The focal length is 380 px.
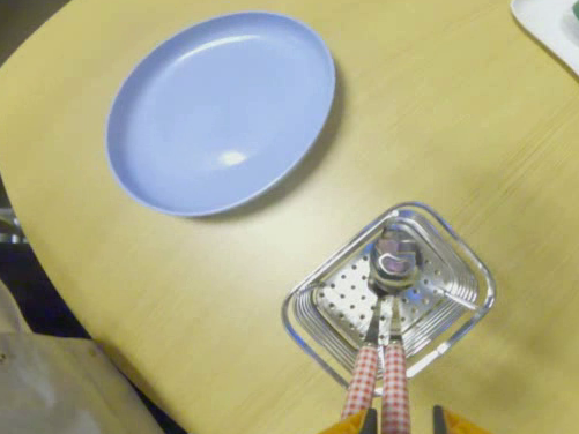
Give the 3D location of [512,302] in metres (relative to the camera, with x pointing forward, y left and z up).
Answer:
(0.255, -0.175, -0.077)

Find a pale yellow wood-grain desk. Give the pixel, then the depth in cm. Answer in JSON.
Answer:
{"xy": [485, 126], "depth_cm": 28.2}

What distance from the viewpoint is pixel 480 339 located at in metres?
0.257

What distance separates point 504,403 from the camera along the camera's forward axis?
24.1 centimetres

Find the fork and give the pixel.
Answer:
(358, 381)

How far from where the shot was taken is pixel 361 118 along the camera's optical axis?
1.013 feet

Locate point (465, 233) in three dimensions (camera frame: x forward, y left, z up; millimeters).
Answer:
(274, -137, -13)

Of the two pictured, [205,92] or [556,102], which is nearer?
[556,102]

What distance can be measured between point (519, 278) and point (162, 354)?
33.0 cm

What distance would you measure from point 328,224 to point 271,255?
5.5 centimetres

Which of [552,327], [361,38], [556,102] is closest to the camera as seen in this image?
[552,327]

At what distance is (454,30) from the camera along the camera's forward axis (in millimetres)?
302

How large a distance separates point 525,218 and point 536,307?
0.285 ft

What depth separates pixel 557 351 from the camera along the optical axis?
0.237m

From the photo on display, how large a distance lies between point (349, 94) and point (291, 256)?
16.6 centimetres

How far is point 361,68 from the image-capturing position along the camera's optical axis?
1.039ft

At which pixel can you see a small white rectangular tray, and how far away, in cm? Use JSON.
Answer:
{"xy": [561, 39], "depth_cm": 27.3}

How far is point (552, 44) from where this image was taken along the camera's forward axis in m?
0.274

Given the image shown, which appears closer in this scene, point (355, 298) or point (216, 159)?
point (355, 298)

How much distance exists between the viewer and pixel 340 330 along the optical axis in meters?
0.267

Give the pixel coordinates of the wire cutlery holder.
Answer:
[388,294]
